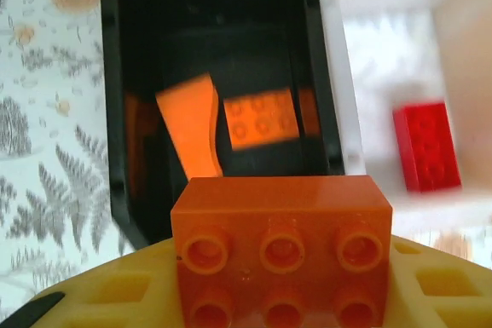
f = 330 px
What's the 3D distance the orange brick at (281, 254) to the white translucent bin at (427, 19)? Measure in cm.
Best guess: 26.1 centimeters.
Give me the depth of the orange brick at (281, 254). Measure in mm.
About 72 millimeters.
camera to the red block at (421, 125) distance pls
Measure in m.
Maybe 0.233 meters.
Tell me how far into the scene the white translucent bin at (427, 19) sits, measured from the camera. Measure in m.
Maybe 0.270 meters.
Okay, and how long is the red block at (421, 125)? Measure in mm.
My estimate is 60 millimeters.
